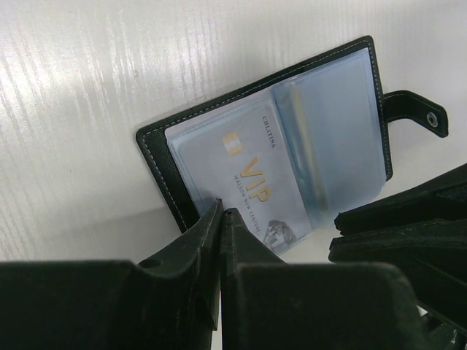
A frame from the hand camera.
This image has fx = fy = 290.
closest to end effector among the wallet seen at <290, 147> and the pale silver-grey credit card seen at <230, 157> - The pale silver-grey credit card
